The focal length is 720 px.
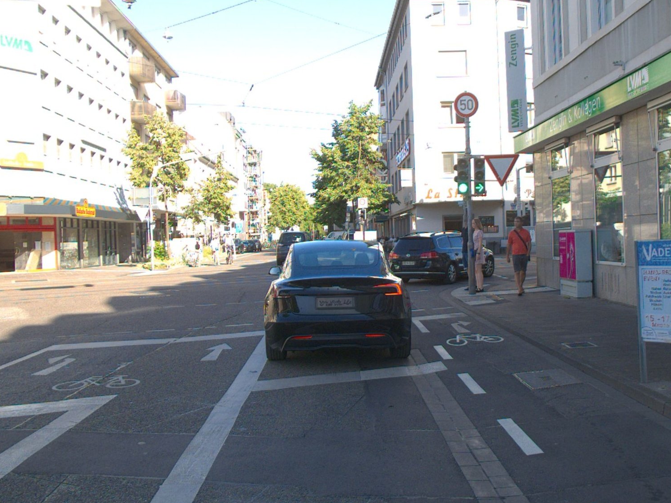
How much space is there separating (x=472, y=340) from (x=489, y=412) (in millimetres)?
3825

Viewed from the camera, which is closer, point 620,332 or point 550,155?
point 620,332

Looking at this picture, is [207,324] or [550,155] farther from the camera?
[550,155]

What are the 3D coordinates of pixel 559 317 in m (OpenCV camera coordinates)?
(3.63, 1.03, 11.63)

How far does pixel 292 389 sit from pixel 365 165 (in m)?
44.2

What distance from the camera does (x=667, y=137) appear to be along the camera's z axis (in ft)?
36.5

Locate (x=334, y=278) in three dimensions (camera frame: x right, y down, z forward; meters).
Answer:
(-0.01, 0.29, 8.26)

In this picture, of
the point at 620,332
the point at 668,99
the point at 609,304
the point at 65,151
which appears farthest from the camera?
the point at 65,151

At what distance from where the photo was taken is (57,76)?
38791mm

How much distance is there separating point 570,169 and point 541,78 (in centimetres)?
314

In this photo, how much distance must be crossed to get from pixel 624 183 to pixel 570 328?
4.91 meters

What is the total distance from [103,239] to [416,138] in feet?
67.5

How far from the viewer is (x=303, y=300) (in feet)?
26.8

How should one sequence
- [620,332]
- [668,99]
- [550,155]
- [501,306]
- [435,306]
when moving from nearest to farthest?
[620,332]
[668,99]
[501,306]
[435,306]
[550,155]

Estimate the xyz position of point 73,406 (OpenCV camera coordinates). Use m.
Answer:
(-2.44, 1.38, 6.88)

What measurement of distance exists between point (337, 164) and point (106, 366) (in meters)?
40.8

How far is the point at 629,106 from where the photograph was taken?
1209 cm

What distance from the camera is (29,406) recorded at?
709cm

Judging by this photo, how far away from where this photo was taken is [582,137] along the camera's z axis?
589 inches

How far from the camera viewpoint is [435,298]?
54.2 ft

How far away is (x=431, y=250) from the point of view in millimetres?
20146

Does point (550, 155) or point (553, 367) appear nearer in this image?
point (553, 367)

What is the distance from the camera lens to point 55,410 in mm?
6802
